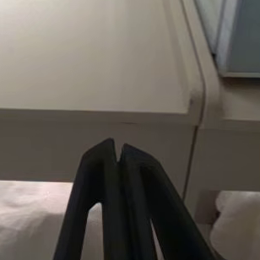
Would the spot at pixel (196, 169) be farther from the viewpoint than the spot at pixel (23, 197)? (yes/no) No
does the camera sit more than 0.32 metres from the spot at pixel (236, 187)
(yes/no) Yes
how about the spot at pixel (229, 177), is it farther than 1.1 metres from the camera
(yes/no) No
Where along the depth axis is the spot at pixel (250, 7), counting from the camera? 0.578 metres
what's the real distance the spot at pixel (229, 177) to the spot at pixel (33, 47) 0.279 metres
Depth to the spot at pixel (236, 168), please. 0.626 metres
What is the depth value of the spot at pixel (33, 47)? 0.676 metres
